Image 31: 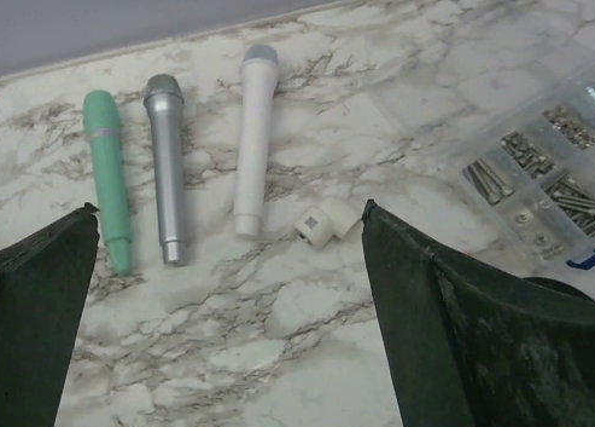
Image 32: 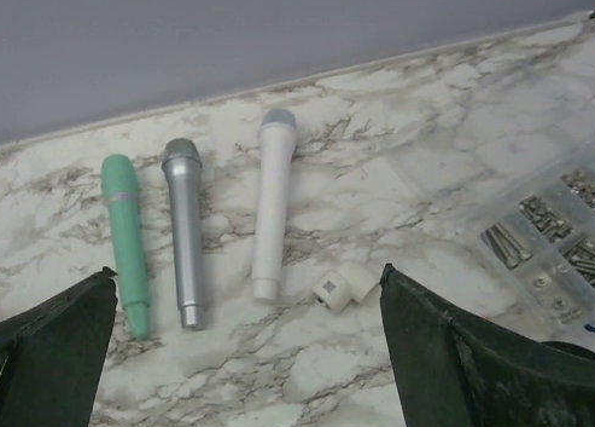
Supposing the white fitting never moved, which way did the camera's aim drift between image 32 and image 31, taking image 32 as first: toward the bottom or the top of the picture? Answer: The bottom
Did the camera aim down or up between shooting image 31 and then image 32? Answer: Up
